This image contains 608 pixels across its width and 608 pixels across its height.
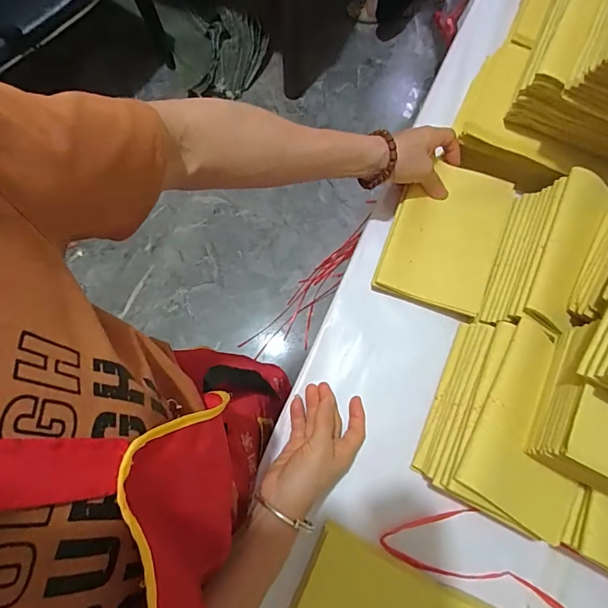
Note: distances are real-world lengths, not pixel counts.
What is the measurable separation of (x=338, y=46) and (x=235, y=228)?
131.2cm

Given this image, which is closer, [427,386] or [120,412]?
[120,412]

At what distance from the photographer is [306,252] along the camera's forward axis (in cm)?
144.1

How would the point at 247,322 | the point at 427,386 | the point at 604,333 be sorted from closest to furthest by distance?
the point at 604,333, the point at 427,386, the point at 247,322

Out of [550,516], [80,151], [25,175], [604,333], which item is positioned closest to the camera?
[25,175]

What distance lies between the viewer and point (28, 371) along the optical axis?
17.8 centimetres

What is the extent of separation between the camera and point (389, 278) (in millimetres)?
468

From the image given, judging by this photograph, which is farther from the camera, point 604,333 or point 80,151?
point 604,333

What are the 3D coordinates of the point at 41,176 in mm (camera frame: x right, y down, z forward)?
(-127, -62, 207)

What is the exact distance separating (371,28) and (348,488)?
1.762 meters

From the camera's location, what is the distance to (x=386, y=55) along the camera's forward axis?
1.640 metres

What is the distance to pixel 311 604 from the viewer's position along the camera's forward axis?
0.402 m

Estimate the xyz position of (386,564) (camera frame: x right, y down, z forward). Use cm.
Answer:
(8.1, 25.4, 41.6)

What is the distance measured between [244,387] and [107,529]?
295mm

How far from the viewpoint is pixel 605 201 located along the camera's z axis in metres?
0.425

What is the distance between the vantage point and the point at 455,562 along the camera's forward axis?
446mm

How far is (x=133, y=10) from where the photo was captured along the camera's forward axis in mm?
1685

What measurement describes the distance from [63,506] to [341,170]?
344mm

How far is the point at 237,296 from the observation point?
142.4 centimetres

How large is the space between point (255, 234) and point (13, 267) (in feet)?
4.264

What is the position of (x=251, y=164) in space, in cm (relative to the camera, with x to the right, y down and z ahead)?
(-4.4, -11.8, 36.0)

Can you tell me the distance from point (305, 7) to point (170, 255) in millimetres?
1443

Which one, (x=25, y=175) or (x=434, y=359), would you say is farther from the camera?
(x=434, y=359)
